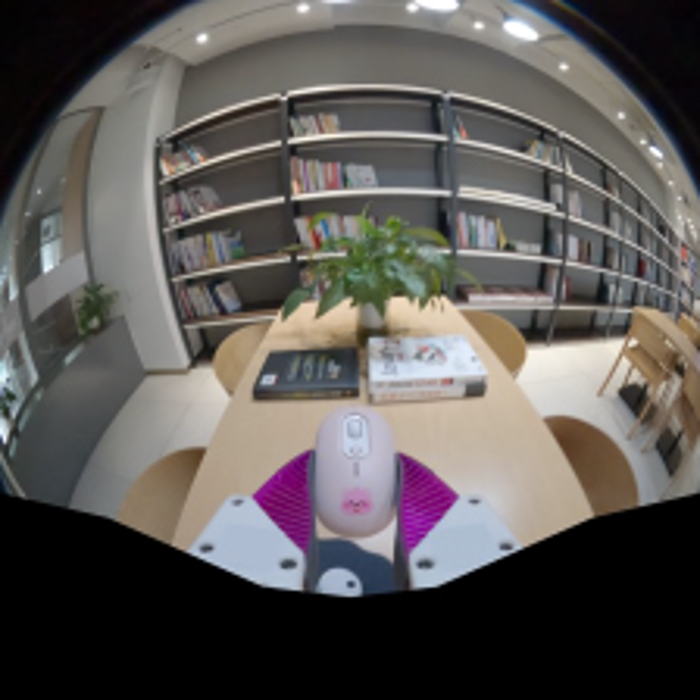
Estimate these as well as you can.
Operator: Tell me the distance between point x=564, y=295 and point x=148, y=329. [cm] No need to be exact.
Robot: Around 386 centimetres
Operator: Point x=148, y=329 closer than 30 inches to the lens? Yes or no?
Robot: No
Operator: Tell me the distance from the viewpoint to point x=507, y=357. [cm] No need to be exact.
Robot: Around 87 centimetres
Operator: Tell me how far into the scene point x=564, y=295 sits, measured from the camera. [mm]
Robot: Around 1984 millimetres
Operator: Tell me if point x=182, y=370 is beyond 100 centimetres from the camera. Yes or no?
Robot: Yes
